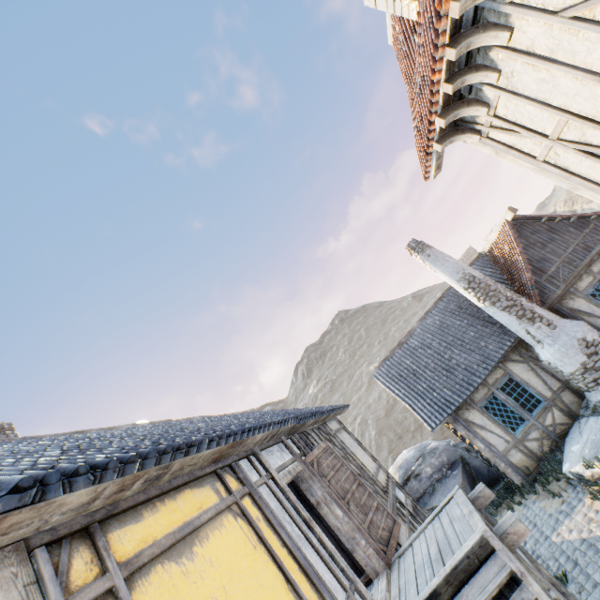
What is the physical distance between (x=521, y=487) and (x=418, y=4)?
12658mm

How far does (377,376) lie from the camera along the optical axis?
13.7 m

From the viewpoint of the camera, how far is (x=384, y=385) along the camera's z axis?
13031 mm

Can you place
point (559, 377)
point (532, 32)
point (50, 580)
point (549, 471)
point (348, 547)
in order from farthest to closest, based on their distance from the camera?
point (559, 377)
point (549, 471)
point (348, 547)
point (532, 32)
point (50, 580)

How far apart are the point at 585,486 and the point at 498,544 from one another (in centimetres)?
656

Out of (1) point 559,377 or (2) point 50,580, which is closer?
(2) point 50,580

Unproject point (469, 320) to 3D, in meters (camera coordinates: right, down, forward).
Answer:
(6.95, 0.83, 12.32)

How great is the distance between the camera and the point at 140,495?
279 centimetres

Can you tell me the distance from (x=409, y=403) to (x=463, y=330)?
3.72 metres

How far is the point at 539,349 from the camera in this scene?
9938 mm

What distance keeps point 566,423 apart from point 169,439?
486 inches

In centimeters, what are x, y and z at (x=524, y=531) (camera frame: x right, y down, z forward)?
(269, 277, 359)

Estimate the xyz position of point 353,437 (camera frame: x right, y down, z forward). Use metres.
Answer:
(2.11, 5.36, 11.72)

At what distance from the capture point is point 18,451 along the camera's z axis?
3.30 metres

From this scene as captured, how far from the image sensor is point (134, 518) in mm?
2619

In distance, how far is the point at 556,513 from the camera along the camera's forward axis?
7.87m

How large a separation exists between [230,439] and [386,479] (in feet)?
28.3

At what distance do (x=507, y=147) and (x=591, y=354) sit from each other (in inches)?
316

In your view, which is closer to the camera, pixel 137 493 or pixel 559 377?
pixel 137 493

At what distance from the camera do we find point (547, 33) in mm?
3145

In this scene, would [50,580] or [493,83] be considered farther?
[493,83]

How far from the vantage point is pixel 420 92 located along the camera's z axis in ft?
16.0

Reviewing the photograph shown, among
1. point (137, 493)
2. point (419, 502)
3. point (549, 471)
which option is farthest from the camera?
point (419, 502)
